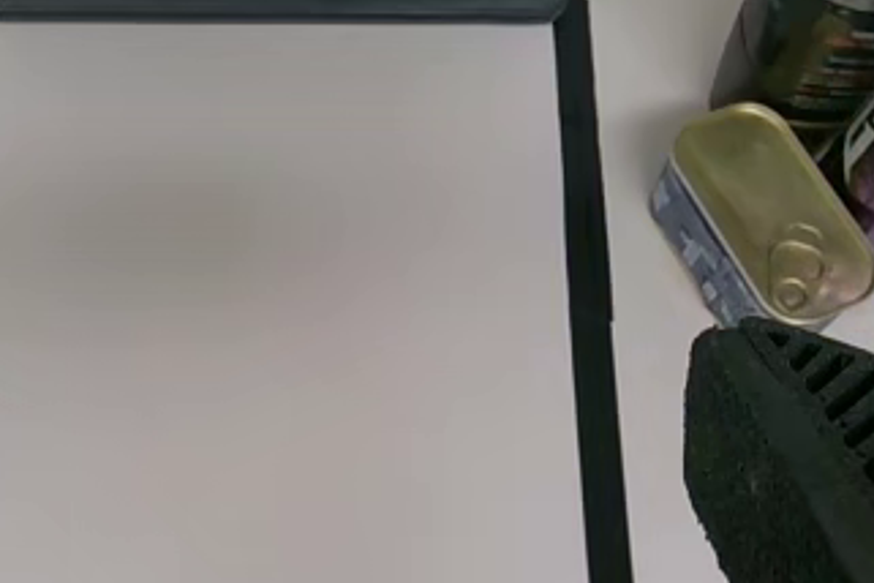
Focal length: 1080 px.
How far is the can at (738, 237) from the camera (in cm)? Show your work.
Physical span ≈ 6.7 cm
Opposite edges: (690, 271), (824, 178)
Apparent span = √((824 - 690)² + (271 - 178)²) = 163 px
Distance = focal length · physical span / apparent span = 1080 · 6.7 / 163 = 44.4 cm
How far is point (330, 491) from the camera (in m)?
0.433
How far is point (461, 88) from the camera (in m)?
0.519
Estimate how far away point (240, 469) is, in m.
0.435
